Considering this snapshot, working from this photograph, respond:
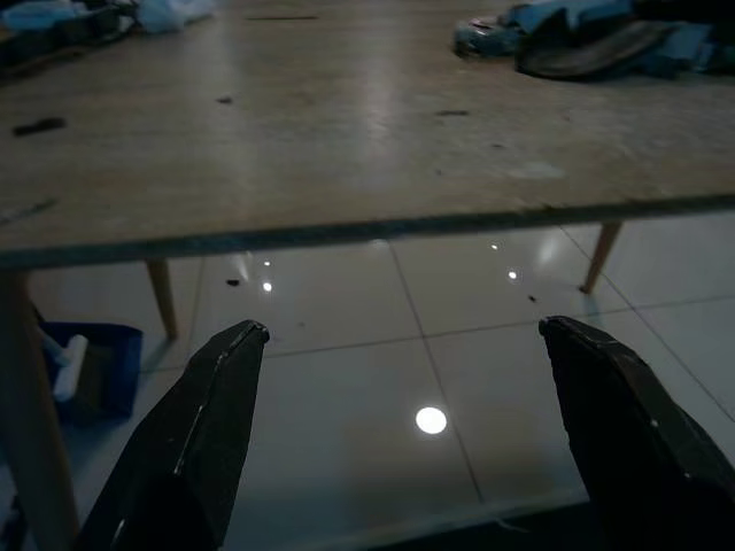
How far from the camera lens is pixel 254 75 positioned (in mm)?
396

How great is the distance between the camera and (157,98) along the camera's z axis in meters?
0.348

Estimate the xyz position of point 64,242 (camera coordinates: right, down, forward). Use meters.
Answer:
(-0.137, -0.015, 0.210)

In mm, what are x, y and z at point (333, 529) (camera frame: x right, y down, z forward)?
(-64, 432, 799)

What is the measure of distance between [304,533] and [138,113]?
2.376 feet

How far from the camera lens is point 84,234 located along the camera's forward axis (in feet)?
0.709

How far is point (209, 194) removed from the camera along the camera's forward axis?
0.783 feet

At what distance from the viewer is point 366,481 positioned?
0.863 meters

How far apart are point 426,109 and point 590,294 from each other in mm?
1102

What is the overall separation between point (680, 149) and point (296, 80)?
0.283m

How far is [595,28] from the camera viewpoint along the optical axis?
1.460 ft

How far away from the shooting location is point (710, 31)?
0.406m

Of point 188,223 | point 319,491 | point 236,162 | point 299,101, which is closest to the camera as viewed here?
point 188,223

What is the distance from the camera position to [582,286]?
1297 millimetres

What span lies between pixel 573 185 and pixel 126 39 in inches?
18.67

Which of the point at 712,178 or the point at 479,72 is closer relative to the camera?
the point at 712,178

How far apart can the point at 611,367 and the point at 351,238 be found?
0.513ft

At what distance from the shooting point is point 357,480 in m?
0.865

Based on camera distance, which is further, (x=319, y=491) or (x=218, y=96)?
(x=319, y=491)

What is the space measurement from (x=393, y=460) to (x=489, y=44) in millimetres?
726

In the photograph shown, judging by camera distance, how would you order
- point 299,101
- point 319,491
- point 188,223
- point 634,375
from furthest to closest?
point 319,491, point 299,101, point 188,223, point 634,375

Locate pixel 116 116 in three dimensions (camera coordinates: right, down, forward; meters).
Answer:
(-0.173, -0.108, 0.319)

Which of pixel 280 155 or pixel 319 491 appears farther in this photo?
pixel 319 491
